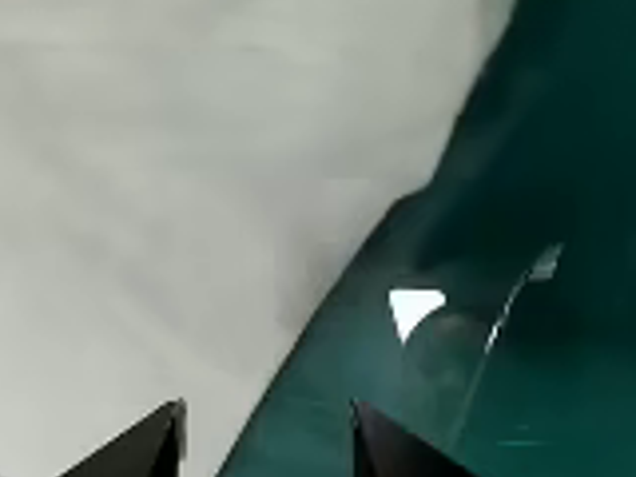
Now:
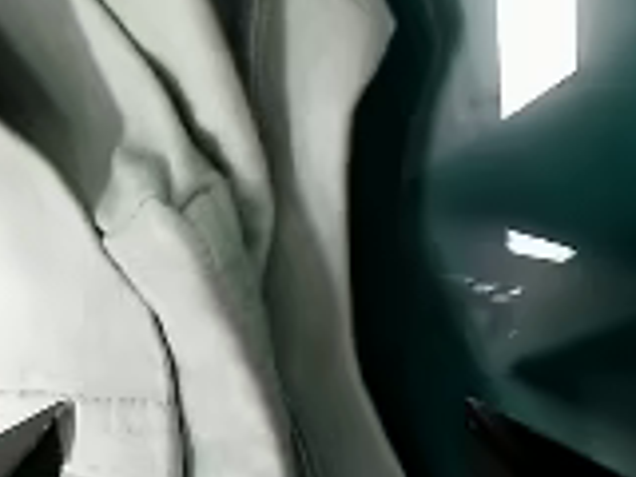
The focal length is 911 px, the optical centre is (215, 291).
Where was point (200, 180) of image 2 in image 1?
out of view
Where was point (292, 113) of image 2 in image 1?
out of view
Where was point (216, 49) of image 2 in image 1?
out of view
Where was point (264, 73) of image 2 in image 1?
out of view
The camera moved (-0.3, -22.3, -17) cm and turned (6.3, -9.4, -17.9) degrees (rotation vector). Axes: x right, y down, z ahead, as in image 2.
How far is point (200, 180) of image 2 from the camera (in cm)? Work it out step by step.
Same point in image 1: out of view, so can't triangulate
Depth ≈ 16.3 cm
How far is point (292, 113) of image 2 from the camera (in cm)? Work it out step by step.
Same point in image 1: out of view, so can't triangulate
Depth ≈ 16.1 cm
